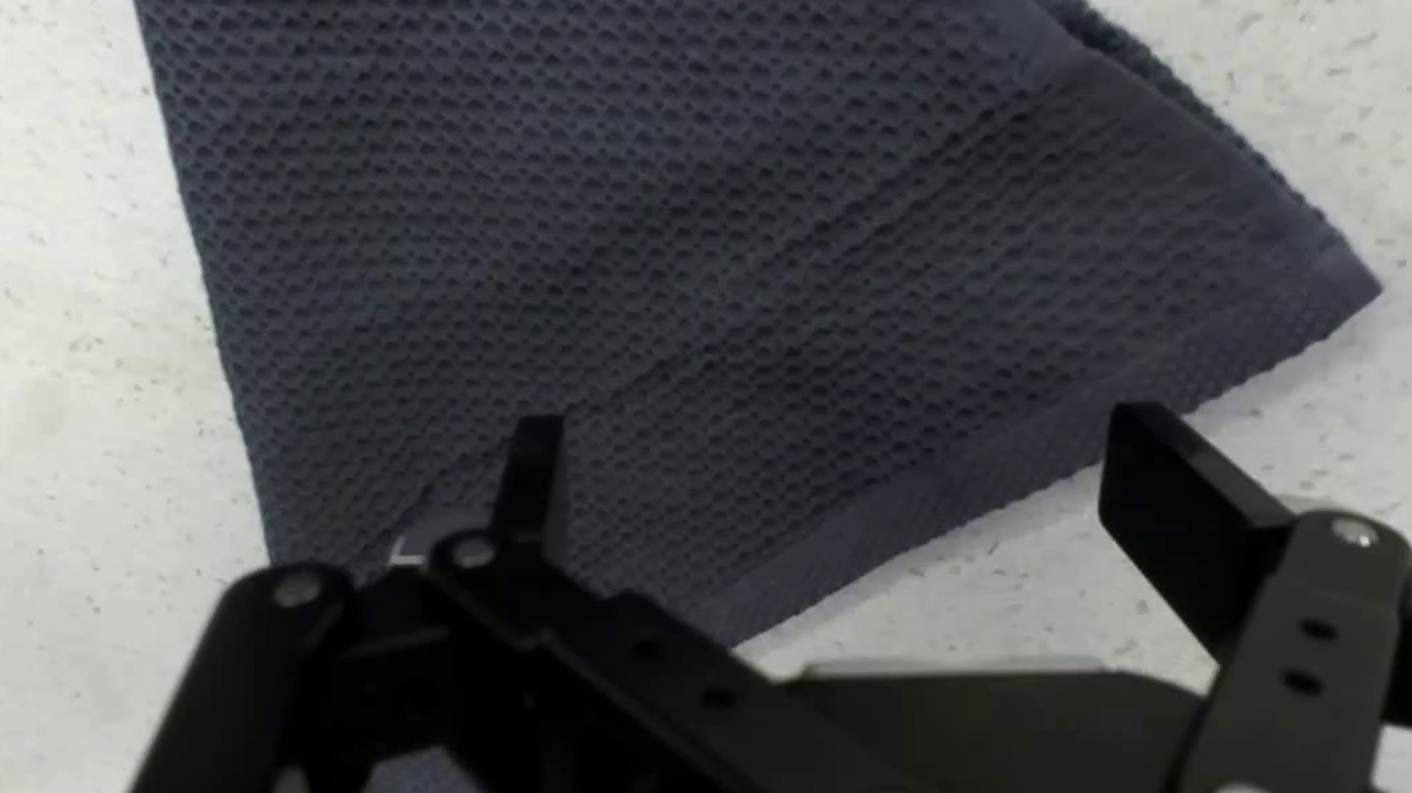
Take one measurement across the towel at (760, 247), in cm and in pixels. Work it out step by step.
Physical size ≈ 23.9 cm
Edge pixels: (198, 247), (1348, 247)
Size in pixels = 1348 - 198 = 1150 px
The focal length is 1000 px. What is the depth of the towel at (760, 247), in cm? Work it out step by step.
Distance = focal length · physical size / size in pixels = 1000 · 23.9 / 1150 = 20.8 cm
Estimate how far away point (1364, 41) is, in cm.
17.5
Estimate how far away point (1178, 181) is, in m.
0.186
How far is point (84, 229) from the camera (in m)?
0.269
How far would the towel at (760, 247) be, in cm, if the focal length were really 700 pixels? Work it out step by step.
Distance = focal length · physical size / size in pixels = 700 · 23.9 / 1150 = 14.5 cm
